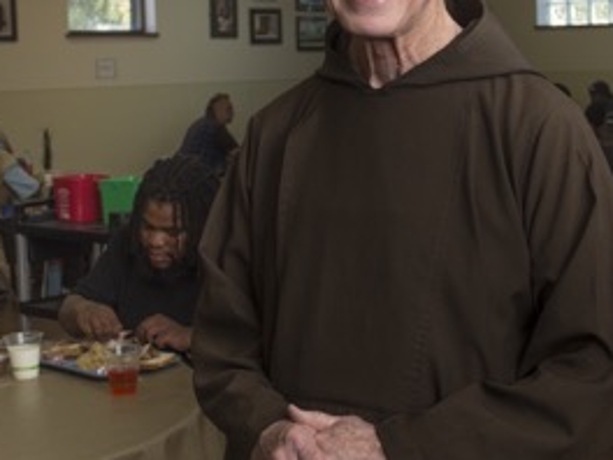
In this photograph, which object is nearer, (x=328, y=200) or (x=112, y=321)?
(x=328, y=200)

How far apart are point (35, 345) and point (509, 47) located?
1.84 metres

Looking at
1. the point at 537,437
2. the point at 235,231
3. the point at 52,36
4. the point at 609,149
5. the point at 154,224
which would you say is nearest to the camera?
the point at 537,437

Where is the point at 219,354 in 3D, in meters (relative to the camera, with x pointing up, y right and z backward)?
(-0.15, -0.10, -1.74)

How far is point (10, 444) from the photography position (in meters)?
2.72

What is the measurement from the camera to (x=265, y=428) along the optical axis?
1.60 meters

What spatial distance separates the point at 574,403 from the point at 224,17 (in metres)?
14.4

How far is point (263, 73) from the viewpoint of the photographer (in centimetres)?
1622

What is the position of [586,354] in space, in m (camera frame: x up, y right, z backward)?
(-0.13, 0.30, -1.52)

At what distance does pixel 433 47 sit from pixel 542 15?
15.6 meters

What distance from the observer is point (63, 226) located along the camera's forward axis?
691 cm

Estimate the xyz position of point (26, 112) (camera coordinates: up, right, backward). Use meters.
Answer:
(1.11, -2.63, -13.64)

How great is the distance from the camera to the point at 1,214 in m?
8.16

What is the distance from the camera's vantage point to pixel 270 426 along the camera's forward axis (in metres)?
1.60

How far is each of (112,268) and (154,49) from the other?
1129 centimetres

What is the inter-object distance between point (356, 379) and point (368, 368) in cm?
2

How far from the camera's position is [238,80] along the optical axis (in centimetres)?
1588

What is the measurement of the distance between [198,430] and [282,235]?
124 cm

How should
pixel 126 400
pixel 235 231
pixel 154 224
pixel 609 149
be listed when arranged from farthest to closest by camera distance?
pixel 609 149 → pixel 154 224 → pixel 126 400 → pixel 235 231

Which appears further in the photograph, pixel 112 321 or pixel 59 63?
pixel 59 63

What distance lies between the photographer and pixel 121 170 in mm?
14719

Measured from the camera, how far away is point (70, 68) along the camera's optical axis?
1407 centimetres
